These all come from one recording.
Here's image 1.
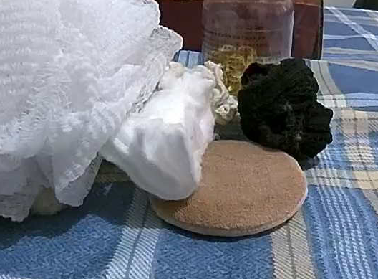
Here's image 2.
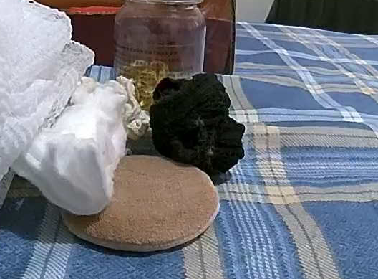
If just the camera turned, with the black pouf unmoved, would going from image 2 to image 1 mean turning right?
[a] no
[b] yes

a

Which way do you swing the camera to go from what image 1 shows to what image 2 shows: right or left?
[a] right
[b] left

a

